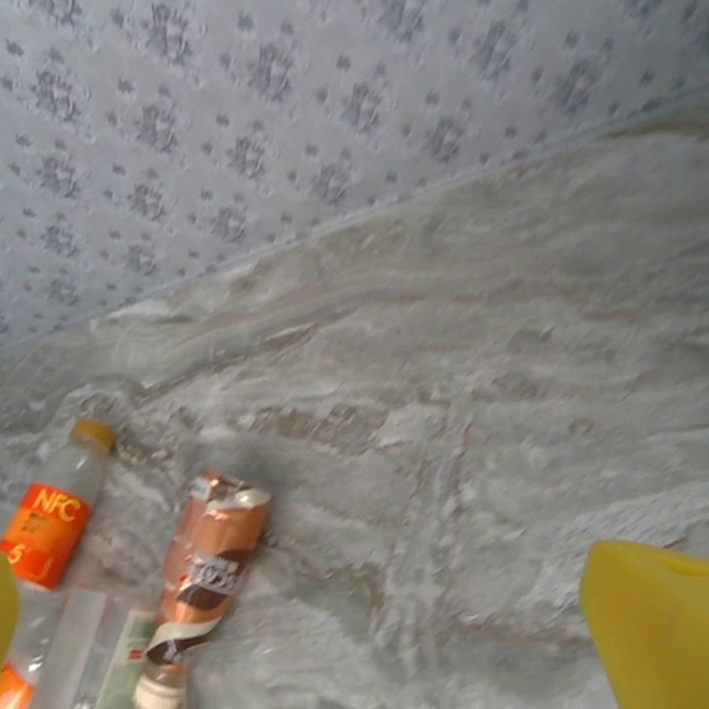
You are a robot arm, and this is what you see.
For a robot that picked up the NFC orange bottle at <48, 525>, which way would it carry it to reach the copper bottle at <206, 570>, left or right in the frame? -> Right
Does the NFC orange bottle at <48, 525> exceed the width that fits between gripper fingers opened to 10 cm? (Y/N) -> N
